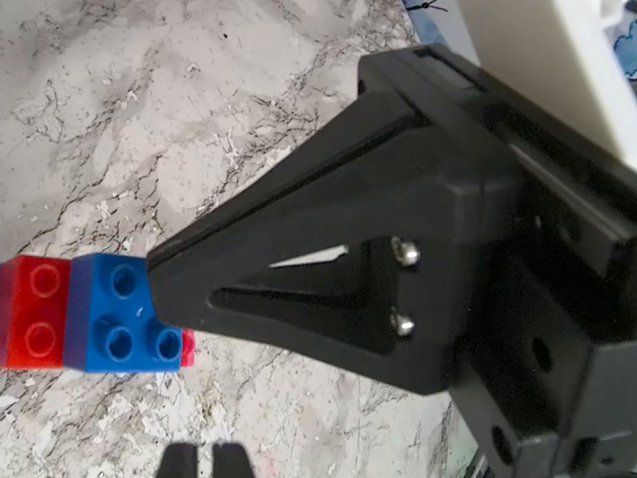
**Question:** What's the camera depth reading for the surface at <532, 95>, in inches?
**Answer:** approximately 4.8 in

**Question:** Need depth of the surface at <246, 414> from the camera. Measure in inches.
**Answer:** approximately 14.7 in

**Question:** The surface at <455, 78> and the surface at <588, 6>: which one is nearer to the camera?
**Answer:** the surface at <588, 6>

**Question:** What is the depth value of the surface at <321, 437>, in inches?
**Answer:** approximately 16.6 in

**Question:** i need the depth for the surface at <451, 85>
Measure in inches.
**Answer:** approximately 5.3 in

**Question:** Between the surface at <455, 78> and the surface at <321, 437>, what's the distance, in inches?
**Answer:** approximately 13.2 in

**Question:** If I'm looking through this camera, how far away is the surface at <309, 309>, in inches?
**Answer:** approximately 5.6 in

